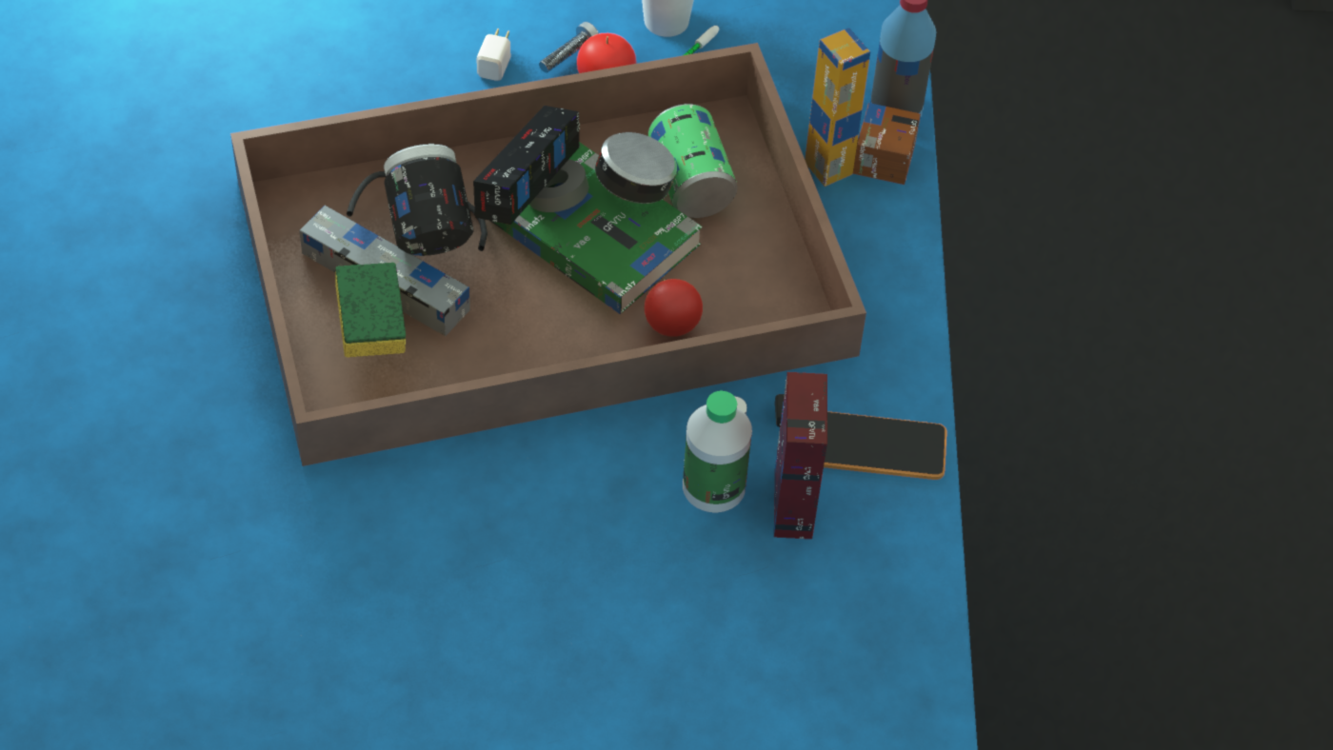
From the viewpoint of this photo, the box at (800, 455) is 8.0 feet away.
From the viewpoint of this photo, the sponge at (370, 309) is 8.5 feet away.
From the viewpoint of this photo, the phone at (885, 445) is 8.5 feet away.
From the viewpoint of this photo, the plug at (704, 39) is 9.6 feet away.
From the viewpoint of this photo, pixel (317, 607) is 8.1 feet away.
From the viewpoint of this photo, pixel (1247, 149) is 12.1 feet away.
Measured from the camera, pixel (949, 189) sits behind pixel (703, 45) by 2.3 feet.
